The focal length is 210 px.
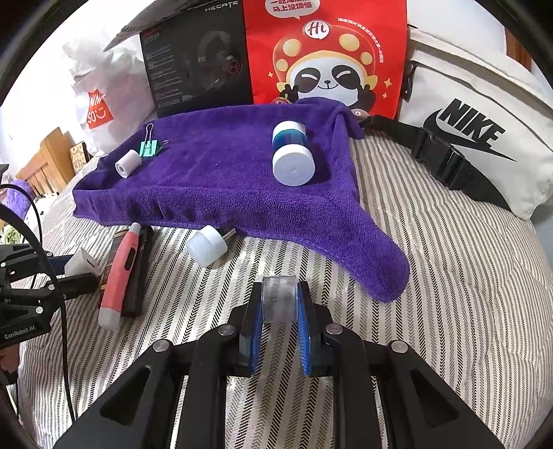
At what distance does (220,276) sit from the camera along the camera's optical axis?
13.7 cm

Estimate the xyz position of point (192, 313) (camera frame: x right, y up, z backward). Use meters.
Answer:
(-0.056, -0.050, -0.121)

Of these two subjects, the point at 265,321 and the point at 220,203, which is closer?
the point at 265,321

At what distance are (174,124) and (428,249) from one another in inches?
15.36

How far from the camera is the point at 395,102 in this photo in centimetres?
24.0

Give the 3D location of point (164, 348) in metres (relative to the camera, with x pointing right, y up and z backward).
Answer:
(-0.042, -0.041, -0.060)

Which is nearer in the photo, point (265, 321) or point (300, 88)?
point (265, 321)

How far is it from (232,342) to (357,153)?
0.240 metres

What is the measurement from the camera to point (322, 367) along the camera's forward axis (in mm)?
62

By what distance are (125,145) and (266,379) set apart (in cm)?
36.5

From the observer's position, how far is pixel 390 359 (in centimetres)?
5.7

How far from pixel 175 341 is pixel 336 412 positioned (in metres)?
0.105

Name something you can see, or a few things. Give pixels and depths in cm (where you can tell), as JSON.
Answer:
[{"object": "striped bed", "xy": [449, 276], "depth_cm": 12.2}, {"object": "clear little cap", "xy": [279, 299]}]

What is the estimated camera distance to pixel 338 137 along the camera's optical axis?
192 mm

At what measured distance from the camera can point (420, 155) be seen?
21.2 cm

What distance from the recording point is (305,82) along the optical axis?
24.5cm

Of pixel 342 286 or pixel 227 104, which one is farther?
pixel 227 104

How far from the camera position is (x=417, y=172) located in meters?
0.208
